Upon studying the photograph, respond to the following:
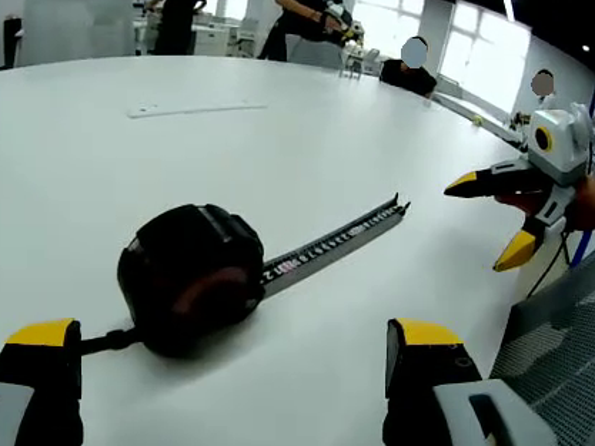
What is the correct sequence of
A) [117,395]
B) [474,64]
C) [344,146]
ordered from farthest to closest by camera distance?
[474,64] → [344,146] → [117,395]

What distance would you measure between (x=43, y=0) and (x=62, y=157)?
88.0 centimetres

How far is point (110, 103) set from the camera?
444 mm

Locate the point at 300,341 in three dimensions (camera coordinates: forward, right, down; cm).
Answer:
(20.5, 0.4, 8.5)

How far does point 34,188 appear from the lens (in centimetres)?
22.6

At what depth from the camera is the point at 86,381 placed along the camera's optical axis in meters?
0.128

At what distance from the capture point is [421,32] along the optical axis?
14.259 ft

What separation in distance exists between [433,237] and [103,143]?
1.489 ft

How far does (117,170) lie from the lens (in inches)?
11.69

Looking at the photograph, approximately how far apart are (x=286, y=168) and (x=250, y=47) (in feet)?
15.863

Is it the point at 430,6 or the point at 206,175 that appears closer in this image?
the point at 206,175

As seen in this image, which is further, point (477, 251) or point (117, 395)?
point (477, 251)

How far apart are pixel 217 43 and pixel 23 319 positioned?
3.831 m

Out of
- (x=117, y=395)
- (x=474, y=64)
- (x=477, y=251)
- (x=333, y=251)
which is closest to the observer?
(x=117, y=395)

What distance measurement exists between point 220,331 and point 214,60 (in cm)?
107.8

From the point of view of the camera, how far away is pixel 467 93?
13.586 feet

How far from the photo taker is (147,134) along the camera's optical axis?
0.380 m

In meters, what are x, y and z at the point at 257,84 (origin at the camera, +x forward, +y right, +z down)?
(0.782, -0.105, -0.389)

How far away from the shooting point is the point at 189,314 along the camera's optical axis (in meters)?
0.150

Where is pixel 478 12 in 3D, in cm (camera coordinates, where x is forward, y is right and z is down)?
(357.4, 339.6, -340.9)

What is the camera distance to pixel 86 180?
10.42 inches

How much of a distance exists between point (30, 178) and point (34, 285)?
160 mm

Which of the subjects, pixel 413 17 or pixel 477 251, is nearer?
pixel 477 251
